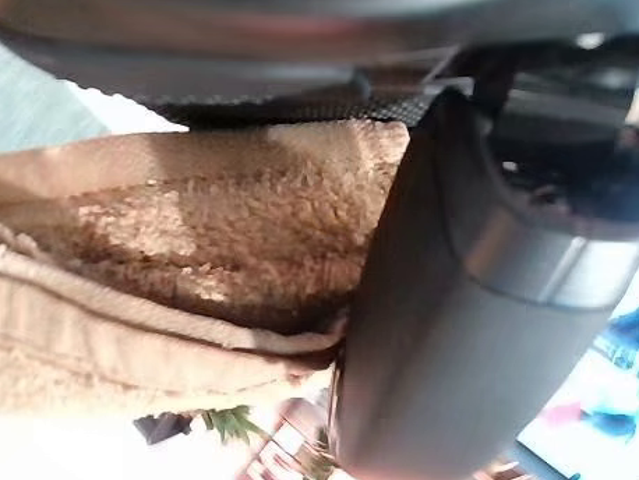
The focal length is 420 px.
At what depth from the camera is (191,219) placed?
0.09m

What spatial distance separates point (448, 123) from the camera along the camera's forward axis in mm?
62

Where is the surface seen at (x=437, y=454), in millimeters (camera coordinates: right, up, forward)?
(23, -42, 84)

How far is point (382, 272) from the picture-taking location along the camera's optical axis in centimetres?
7.9

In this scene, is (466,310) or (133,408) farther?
(133,408)

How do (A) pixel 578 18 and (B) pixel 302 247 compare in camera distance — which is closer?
(A) pixel 578 18

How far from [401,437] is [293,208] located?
0.164 feet

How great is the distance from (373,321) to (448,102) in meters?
0.04

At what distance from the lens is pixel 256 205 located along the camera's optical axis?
0.09 meters

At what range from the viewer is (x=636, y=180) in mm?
61

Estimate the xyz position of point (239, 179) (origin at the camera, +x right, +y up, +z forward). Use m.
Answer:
(-0.016, 0.012, 0.086)

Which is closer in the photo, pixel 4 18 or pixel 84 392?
pixel 4 18

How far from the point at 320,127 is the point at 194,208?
0.03 metres

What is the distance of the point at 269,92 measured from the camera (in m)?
0.07

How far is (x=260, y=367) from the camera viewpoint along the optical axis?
91 millimetres

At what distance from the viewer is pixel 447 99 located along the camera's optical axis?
0.207ft

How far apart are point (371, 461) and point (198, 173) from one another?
0.232ft

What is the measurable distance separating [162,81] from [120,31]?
12 mm

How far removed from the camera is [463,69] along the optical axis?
6.4 cm

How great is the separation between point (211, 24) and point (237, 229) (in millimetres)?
42

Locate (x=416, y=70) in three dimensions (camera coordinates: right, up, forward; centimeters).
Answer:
(1.5, 2.5, 6.3)
